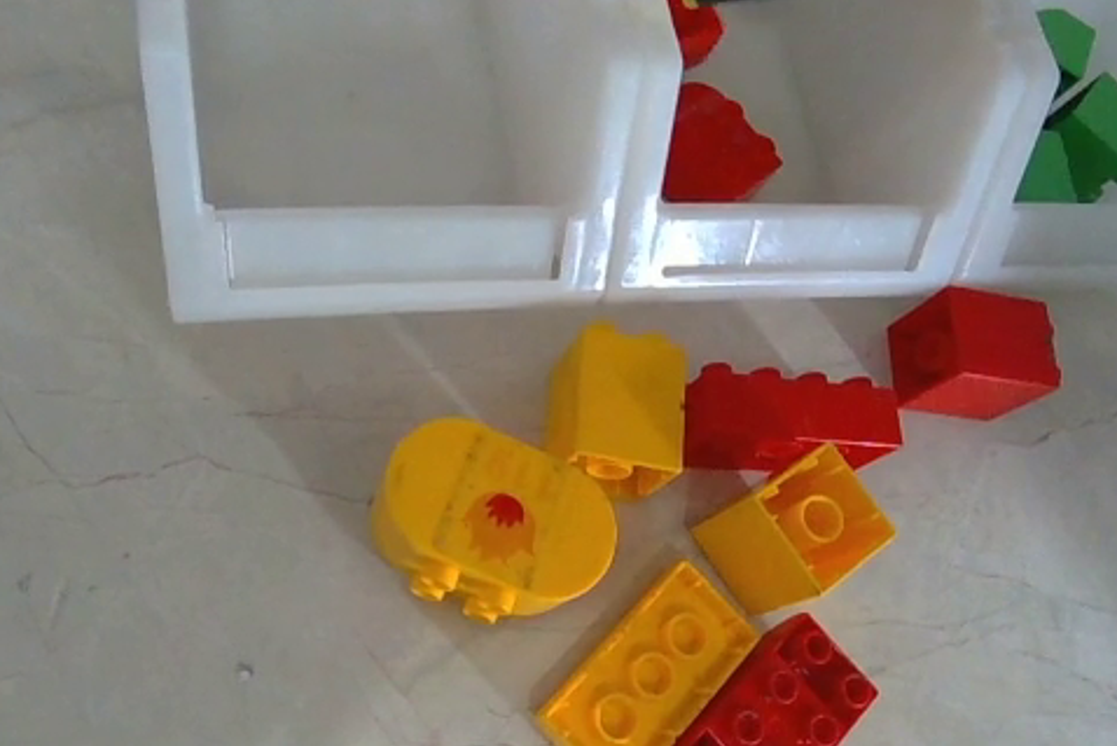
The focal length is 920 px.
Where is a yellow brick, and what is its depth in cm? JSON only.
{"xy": [653, 674], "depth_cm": 25.7}
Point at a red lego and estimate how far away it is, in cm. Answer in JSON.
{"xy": [975, 351], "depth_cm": 29.2}
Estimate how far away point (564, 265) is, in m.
0.255
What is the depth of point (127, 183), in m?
0.274
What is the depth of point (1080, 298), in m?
0.352
